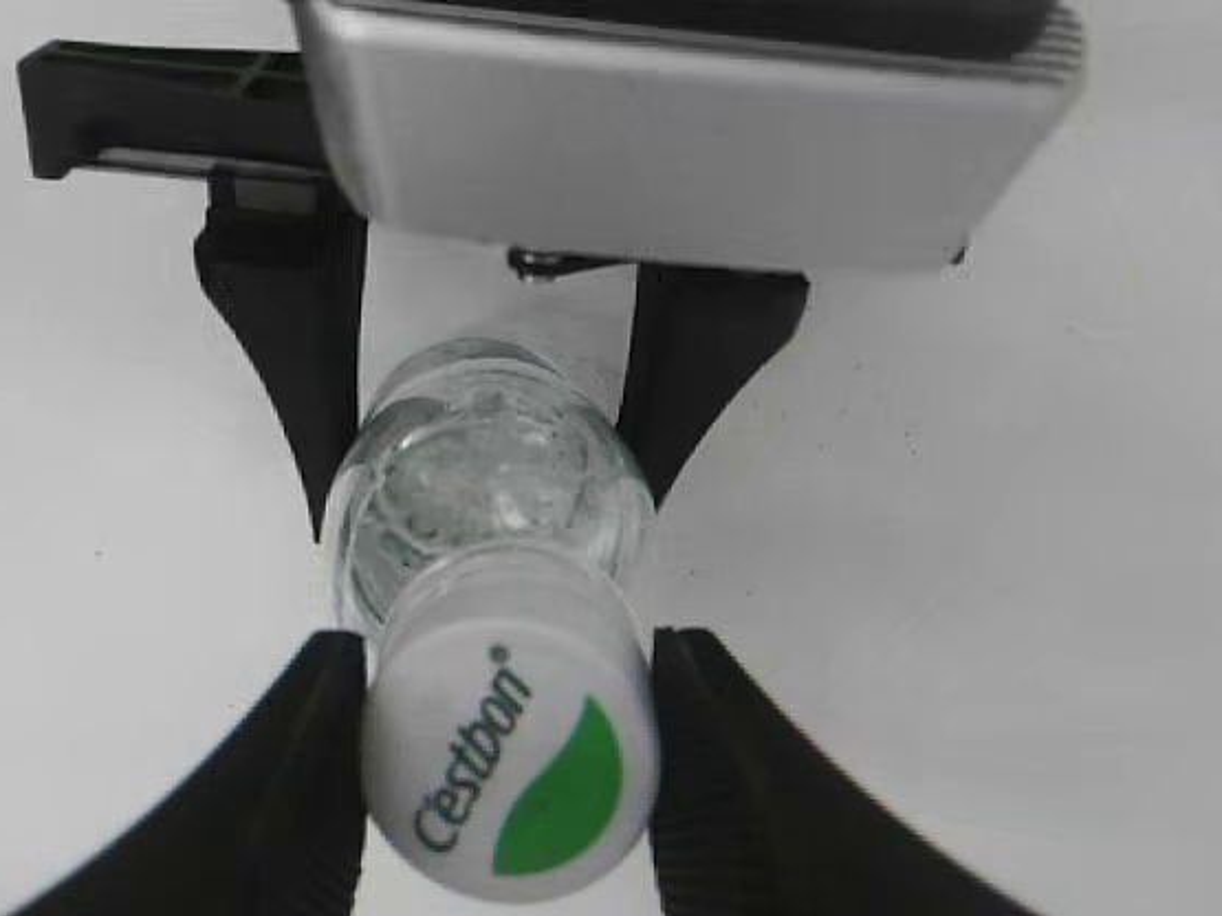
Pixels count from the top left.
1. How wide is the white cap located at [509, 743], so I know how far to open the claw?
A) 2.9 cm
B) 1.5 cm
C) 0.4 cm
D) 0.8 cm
A)
